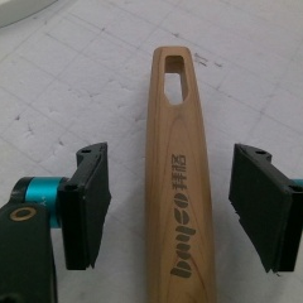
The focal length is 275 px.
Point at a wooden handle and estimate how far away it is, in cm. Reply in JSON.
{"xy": [178, 189], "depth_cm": 9.2}
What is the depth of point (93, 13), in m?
0.16
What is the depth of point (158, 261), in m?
0.09
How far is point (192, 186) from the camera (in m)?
0.09
